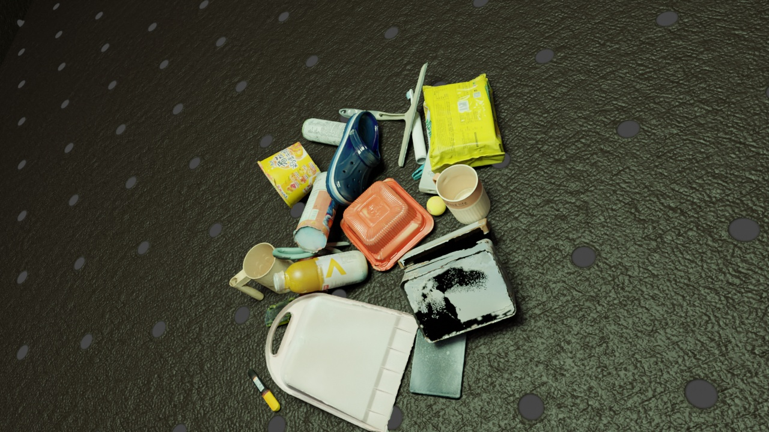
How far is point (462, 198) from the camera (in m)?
1.058
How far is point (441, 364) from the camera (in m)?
0.991
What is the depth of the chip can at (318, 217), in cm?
120.2
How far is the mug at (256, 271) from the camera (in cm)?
121.6
